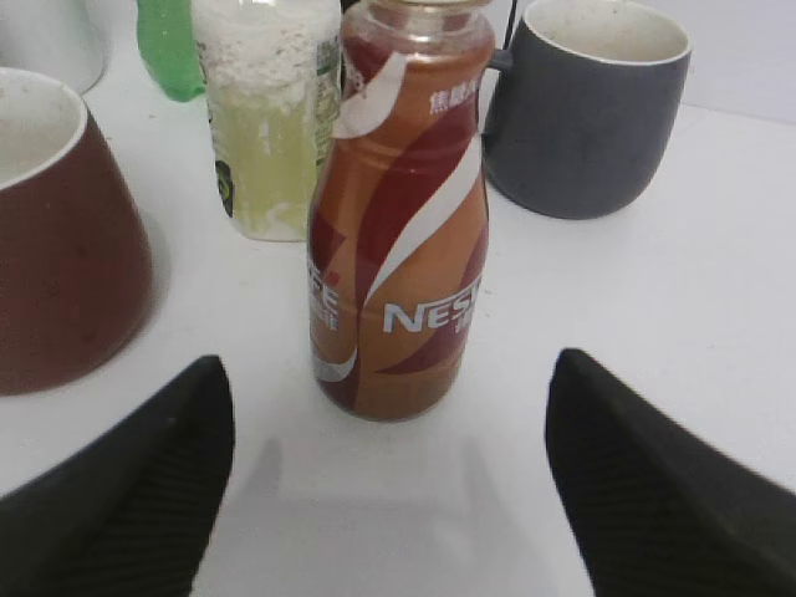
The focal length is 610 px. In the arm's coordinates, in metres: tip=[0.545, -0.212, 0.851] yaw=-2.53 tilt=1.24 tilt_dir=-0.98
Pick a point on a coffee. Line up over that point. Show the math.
Coffee: at (401, 238)
Spot straight below the gripper: (371, 573)
Offset right in the picture ≈ 0.002 m
Offset up in the picture ≈ 0.052 m
Picture right, in the arm's axes = (cos(yaw), sin(yaw)) = (cos(-2.53), sin(-2.53)) = (-0.819, -0.574)
Picture up, in the arm's axes = (-sin(yaw), cos(yaw)) = (0.574, -0.819)
Move = offset right × picture right + offset up × picture up = 0.002 × (-0.819, -0.574) + 0.052 × (0.574, -0.819) = (0.028, -0.044) m
New position = tip + move = (0.545, -0.212) + (0.028, -0.044) = (0.573, -0.256) m
Length of the move = √(0.028² + (-0.044)²) = 0.052 m
Lined up to begin with (within 0.02 m)? 0.052 ≥ 0.02, so no
